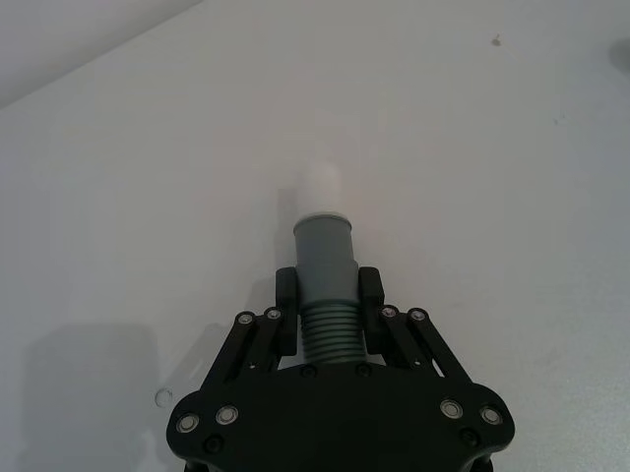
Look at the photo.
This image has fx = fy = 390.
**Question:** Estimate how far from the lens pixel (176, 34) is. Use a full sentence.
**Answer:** Pixel (176, 34) appears at a camera distance of 266 millimetres.

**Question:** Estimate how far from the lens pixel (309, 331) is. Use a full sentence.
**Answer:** Pixel (309, 331) appears at a camera distance of 144 millimetres.

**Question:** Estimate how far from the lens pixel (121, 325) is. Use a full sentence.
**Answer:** Pixel (121, 325) appears at a camera distance of 184 millimetres.

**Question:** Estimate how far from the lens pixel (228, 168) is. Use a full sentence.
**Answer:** Pixel (228, 168) appears at a camera distance of 215 millimetres.

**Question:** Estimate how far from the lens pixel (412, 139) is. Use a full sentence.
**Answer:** Pixel (412, 139) appears at a camera distance of 199 millimetres.

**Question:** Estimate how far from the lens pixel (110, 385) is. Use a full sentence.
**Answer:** Pixel (110, 385) appears at a camera distance of 173 millimetres.

